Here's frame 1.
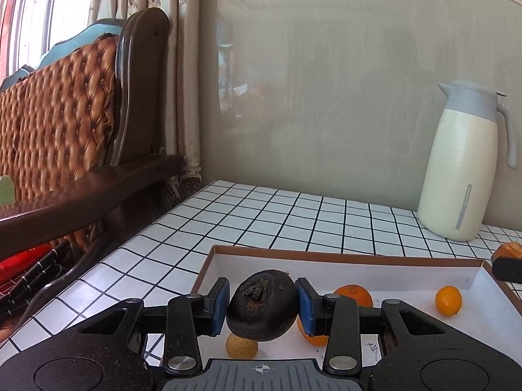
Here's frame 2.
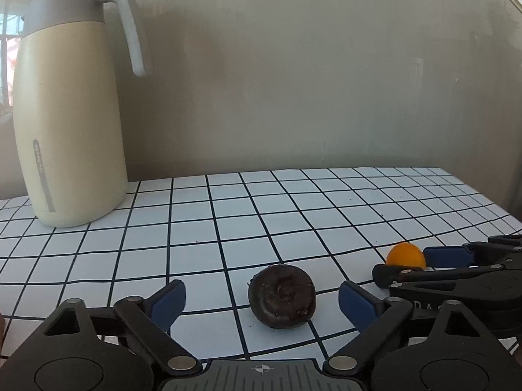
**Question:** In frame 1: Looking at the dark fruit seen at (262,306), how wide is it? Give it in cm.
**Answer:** 3.2

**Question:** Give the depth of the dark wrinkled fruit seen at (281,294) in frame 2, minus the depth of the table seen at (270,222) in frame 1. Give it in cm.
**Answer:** -27.6

